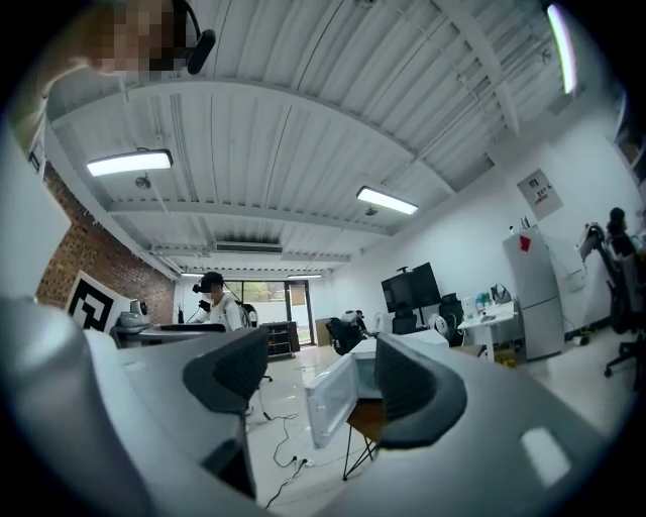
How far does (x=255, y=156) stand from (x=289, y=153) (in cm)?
41.3

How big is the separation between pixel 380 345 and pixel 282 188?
93.36 inches

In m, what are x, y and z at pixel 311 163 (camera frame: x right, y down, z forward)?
(-0.111, -1.112, 1.825)

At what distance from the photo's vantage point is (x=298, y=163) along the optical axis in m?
1.810

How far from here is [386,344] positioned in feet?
0.218

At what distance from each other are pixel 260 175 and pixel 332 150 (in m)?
1.004

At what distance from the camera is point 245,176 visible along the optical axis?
186.6 centimetres

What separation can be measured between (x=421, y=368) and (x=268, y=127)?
1958mm

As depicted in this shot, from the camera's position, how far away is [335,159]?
1.797m

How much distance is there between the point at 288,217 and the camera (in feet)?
8.574

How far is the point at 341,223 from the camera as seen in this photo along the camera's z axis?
3001 millimetres

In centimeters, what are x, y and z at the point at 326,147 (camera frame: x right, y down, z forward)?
(8.0, -122.2, 165.1)

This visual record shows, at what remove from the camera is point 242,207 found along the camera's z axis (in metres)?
2.357

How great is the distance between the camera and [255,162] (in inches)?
66.98

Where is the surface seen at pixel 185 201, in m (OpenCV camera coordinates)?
(-2.255, -0.792, 1.999)

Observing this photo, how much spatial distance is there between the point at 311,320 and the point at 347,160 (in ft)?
13.874

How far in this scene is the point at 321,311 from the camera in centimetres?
452.3

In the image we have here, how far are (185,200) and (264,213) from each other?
1.412 meters
